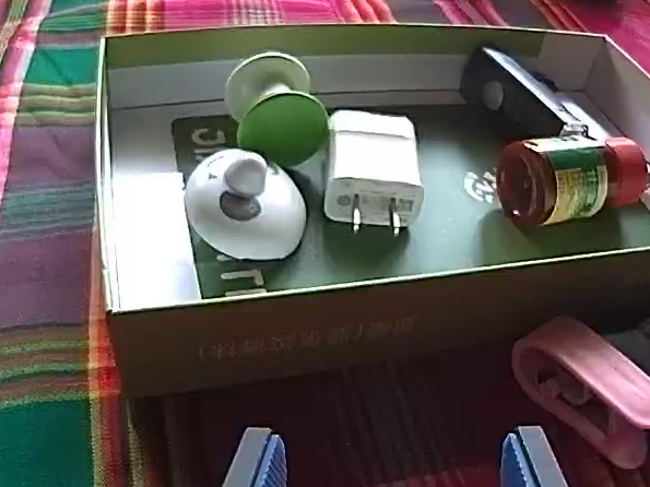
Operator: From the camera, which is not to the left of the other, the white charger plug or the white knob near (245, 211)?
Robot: The white charger plug.
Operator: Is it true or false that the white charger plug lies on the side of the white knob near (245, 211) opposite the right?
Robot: False.
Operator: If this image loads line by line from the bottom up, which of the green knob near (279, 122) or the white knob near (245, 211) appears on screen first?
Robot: The white knob.
